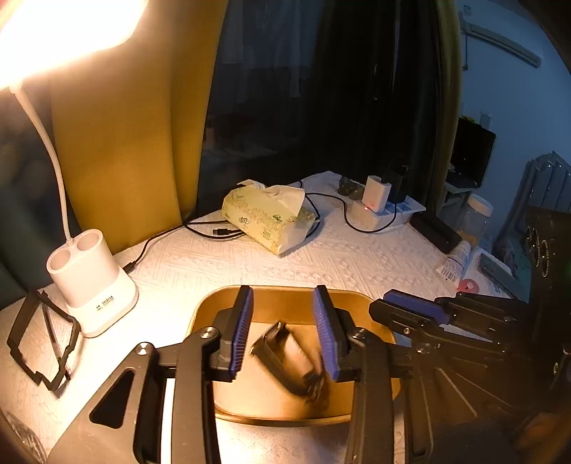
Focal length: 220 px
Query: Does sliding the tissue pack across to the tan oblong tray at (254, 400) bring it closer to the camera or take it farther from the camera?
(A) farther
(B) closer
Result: B
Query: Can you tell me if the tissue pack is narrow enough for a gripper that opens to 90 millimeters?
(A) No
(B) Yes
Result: A
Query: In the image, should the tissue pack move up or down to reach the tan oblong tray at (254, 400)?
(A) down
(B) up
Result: A
